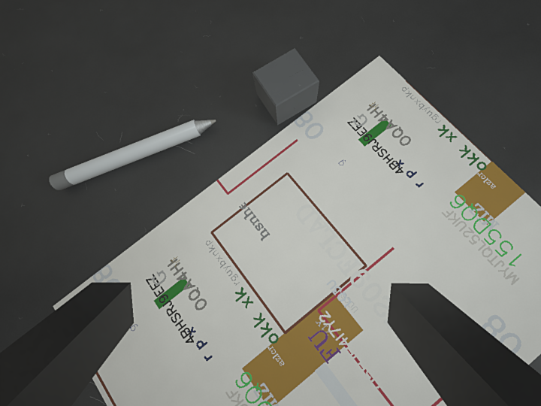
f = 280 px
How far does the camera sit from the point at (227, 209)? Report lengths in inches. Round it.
8
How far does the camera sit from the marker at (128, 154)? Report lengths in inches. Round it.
8
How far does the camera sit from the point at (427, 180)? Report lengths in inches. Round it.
8
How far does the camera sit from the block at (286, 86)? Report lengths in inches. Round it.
7
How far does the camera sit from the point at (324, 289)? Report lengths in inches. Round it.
7
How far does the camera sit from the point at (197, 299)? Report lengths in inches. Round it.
7
